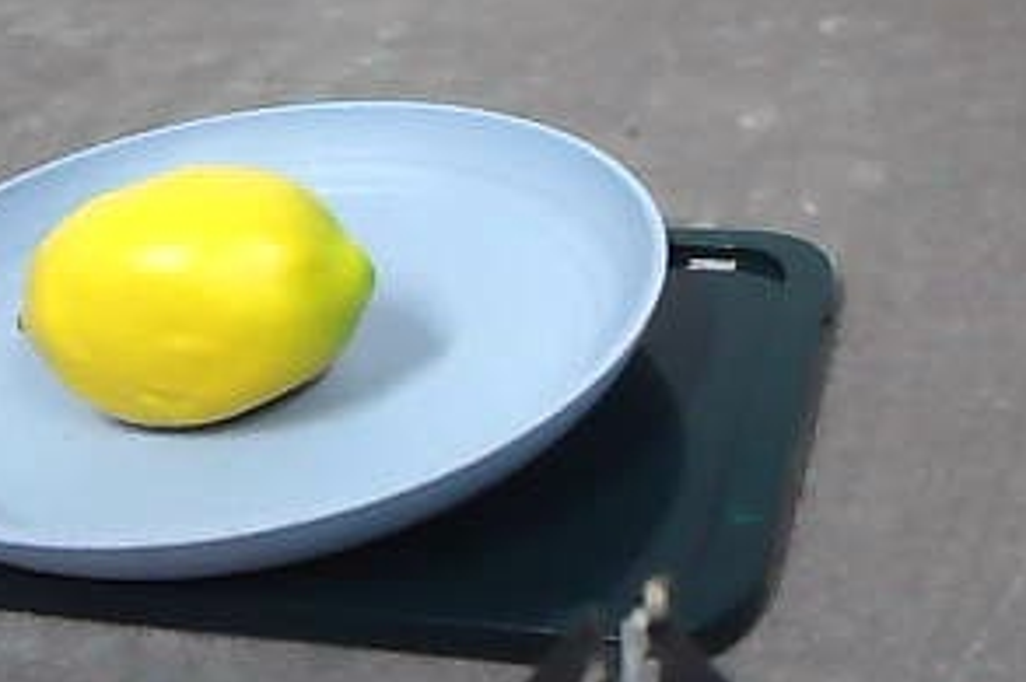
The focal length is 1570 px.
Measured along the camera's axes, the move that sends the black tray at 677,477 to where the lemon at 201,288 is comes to 102 millimeters left, 41 millimeters up and 6 millimeters back.
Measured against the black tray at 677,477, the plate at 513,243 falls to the left in the image.
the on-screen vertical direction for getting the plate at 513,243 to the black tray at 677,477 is down
